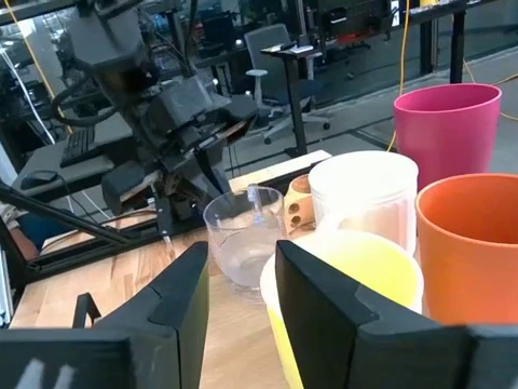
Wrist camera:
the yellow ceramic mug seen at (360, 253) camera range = 9 in
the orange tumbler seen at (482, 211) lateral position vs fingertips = right by 7 in
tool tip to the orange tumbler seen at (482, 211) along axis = 5 in
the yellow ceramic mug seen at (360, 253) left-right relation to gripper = right
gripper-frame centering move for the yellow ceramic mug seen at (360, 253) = right by 3 in / down by 2 in
